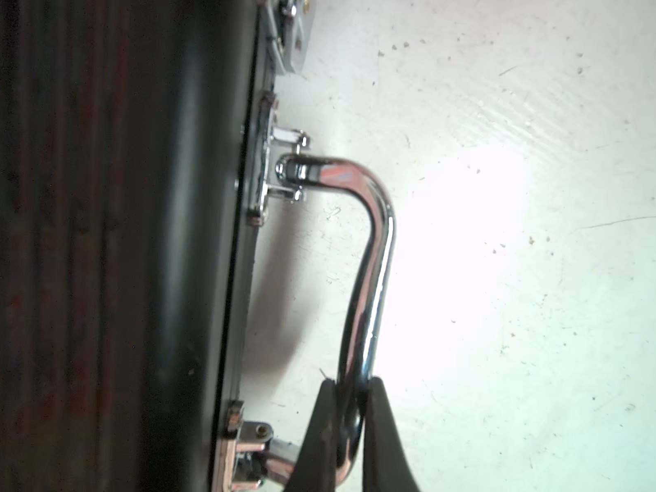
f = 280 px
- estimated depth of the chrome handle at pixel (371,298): 10cm
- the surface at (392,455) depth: 6cm
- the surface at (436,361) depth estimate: 14cm
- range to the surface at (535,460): 16cm
